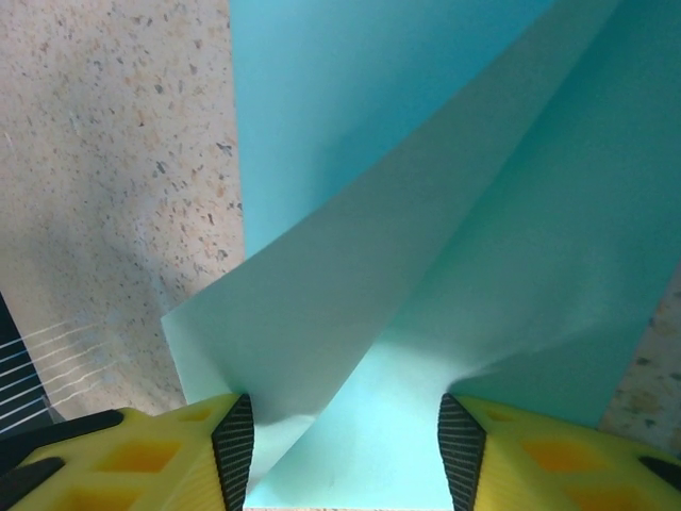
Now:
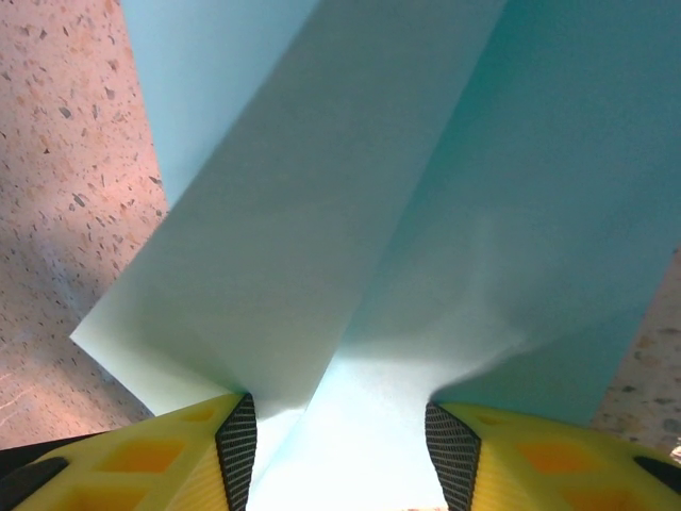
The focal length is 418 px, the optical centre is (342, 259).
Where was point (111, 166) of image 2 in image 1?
[188, 135]
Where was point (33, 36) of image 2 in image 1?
[142, 24]
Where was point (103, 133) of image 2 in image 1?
[185, 105]
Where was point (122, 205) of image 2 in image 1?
[193, 170]
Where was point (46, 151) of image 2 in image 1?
[141, 124]
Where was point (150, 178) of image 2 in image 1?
[217, 144]
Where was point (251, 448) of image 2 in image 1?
on the gripper
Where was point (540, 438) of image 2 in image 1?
on the gripper
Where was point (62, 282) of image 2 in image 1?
[141, 245]
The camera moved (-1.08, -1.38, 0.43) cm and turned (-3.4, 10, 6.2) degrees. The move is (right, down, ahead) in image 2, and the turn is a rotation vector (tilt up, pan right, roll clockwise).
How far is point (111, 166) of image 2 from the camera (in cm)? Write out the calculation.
Match in image 1: (188, 135)
Lens distortion: small
Without the rotation = (188, 135) rotated by (3.4, -10, -6.2) degrees = (79, 119)
Shift in y = 119 − 166 = -47 px
Pixels from centre = 119 − 259 = -140 px
Depth = (focal length × move down − pixels from centre × move ahead) / shift = (418 × (-1.38) − (-140) × 0.43) / (-47) = (-576.84 − (-60.2)) / (-47) = -516.64 / (-47) = 11.0 cm
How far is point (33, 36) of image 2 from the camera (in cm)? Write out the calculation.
Match in image 1: (142, 24)
Lens distortion: small
Without the rotation = (142, 24) rotated by (3.4, -10, -6.2) degrees = (2, -9)
Shift in y = -9 − 36 = -45 px
Pixels from centre = -9 − 259 = -268 px
Depth = (focal length × move down − pixels from centre × move ahead) / shift = (418 × (-1.38) − (-268) × 0.43) / (-45) = (-576.84 − (-115.24)) / (-45) = -461.6 / (-45) = 10.3 cm
